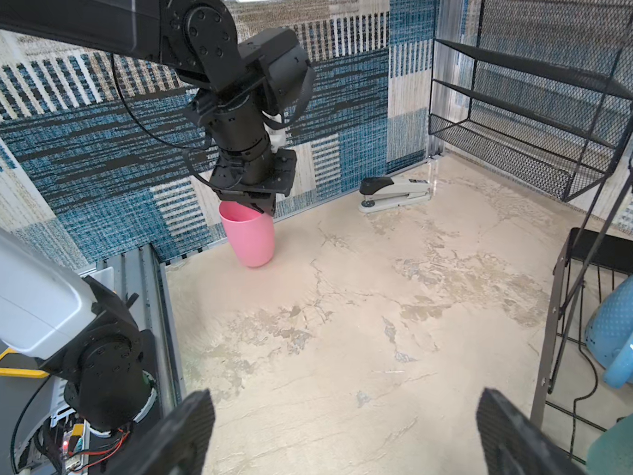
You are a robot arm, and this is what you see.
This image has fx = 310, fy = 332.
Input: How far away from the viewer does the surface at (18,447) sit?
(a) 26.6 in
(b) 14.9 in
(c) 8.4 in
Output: b
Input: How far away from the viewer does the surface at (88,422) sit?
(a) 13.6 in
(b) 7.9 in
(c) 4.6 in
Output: a
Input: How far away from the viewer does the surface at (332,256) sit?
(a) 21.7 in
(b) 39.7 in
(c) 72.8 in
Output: a
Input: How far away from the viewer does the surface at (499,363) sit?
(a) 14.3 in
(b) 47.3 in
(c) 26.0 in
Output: a
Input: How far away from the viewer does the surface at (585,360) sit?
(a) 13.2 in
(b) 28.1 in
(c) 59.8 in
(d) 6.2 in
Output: a
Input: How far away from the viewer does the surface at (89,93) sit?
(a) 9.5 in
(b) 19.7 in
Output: b
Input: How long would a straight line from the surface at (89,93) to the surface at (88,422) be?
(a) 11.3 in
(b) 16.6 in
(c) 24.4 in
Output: b
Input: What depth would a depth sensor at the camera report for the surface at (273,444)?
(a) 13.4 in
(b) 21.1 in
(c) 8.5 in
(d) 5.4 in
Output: a
